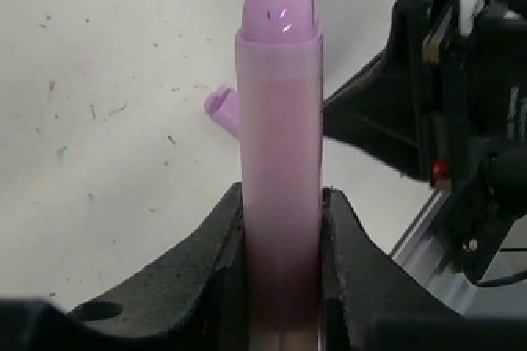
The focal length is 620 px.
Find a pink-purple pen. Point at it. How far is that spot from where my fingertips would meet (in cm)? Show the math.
Where the fingertips would meet: at (291, 199), depth ≈ 14.9 cm
Pink-purple pen: at (281, 58), depth ≈ 9.7 cm
Forward = object depth − fingertip depth = 9.7 − 14.9 = -5.2 cm
Right of the fingertips ≈ 0.0 cm
Down from the fingertips ≈ -2.8 cm
Distance = √(forward² + right² + down²) = √((-5.2)² + 0.0² + (-2.8)²) = 5.9 cm
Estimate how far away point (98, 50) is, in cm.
37.5
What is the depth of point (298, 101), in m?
0.101
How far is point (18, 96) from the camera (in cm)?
34.1
